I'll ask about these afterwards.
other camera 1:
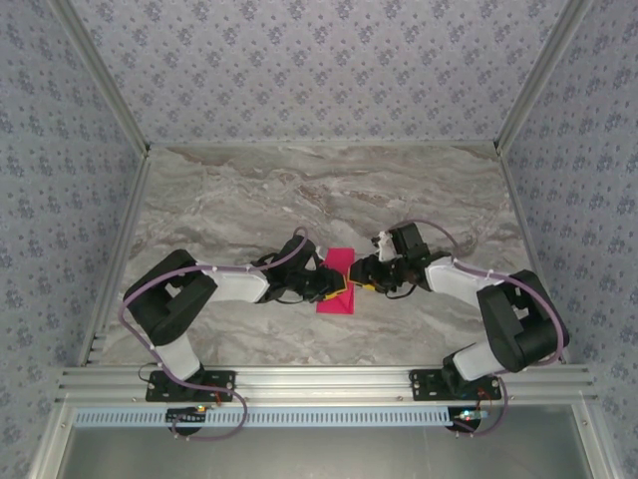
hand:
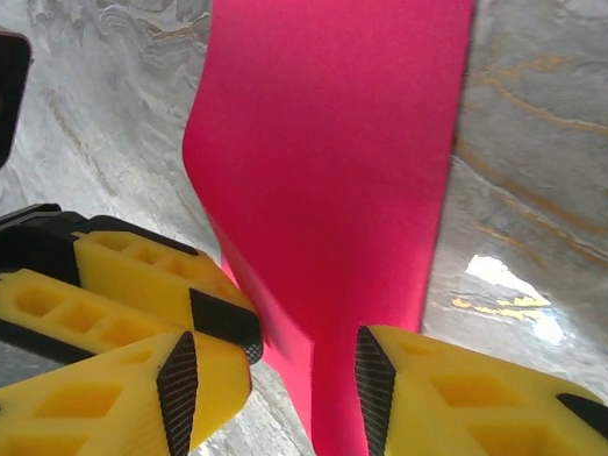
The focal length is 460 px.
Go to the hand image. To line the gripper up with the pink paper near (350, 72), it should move 2.1 cm right and 4.5 cm up.
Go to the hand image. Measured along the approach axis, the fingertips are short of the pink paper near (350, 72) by 5.4 cm.
